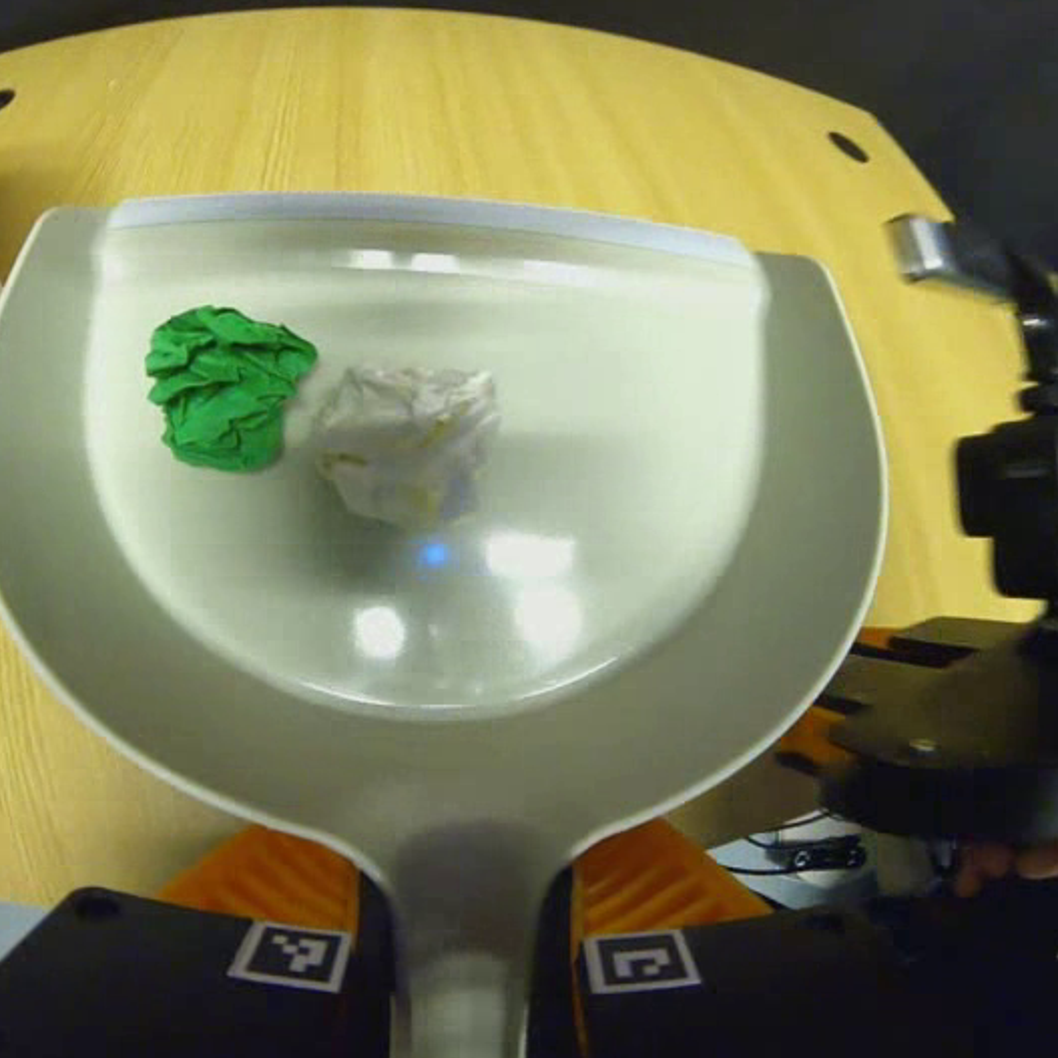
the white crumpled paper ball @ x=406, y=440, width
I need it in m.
Around 0.041 metres across.
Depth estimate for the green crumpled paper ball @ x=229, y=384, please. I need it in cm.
I'd say 13.9 centimetres.
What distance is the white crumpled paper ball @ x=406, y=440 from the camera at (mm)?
146 millimetres.
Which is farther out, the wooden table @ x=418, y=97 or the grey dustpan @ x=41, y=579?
My answer is the wooden table.
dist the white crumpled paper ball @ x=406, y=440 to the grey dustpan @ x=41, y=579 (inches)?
Approximately 3.4 inches.
